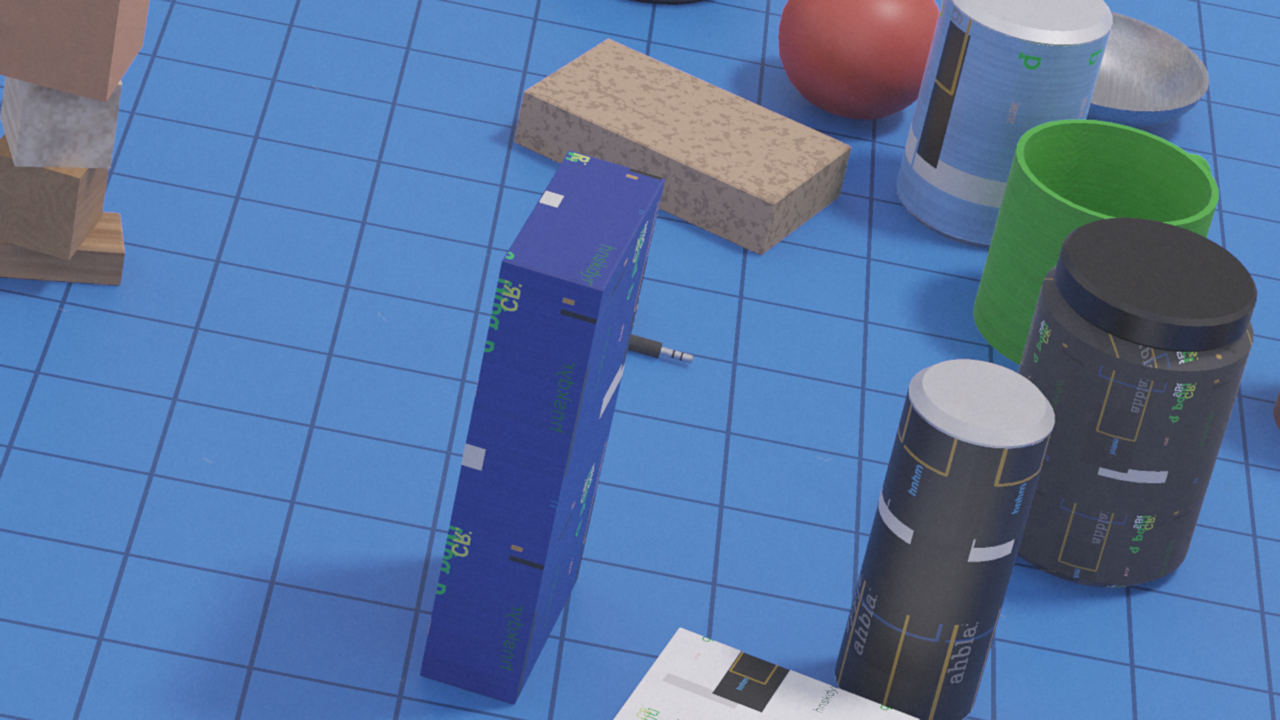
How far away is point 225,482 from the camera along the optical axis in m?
1.587

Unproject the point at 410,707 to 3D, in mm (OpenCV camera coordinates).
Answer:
(-82, 124, 1490)

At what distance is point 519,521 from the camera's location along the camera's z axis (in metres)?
1.463

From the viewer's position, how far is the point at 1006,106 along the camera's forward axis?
71.29 inches

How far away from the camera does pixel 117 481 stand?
5.166ft

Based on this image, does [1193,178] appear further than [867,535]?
Yes

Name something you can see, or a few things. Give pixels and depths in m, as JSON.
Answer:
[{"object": "can", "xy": [993, 102], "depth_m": 1.811}, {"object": "jar", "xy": [1132, 396], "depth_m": 1.586}]

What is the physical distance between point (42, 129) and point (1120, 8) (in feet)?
2.151

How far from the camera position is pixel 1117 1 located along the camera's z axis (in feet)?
6.863

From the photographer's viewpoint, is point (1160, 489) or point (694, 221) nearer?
point (1160, 489)

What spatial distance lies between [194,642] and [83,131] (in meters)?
0.248

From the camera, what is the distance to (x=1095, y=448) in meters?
1.601

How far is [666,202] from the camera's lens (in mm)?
1823

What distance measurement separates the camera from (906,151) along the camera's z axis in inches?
73.32

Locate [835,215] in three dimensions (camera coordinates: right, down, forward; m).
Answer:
(0.086, -0.064, 1.852)

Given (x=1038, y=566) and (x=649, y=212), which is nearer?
(x=649, y=212)

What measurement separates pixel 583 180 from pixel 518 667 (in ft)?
0.576

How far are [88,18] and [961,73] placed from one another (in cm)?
40.7
